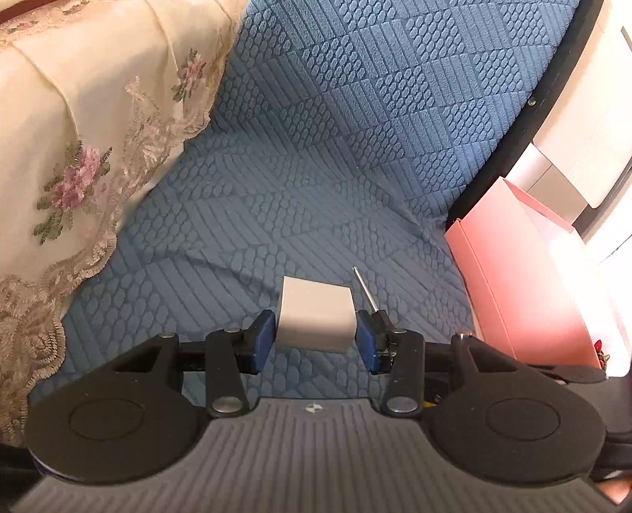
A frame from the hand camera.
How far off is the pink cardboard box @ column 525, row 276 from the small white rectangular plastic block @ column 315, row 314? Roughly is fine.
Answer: 10 in or so.
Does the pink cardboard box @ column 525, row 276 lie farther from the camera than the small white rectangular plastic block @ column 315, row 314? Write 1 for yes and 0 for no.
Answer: 1
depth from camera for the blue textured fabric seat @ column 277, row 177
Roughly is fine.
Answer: The depth is 13 in.
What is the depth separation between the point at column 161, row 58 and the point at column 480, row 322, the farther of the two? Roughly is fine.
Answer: 5 in behind.
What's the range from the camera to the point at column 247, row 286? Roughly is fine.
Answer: The point at column 247, row 286 sits about 8 in away.
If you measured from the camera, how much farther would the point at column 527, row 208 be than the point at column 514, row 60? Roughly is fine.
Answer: The point at column 527, row 208 sits 5 in further back.
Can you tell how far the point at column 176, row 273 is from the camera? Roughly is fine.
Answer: That's 8 in.
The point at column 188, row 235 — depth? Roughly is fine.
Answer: About 9 in from the camera.
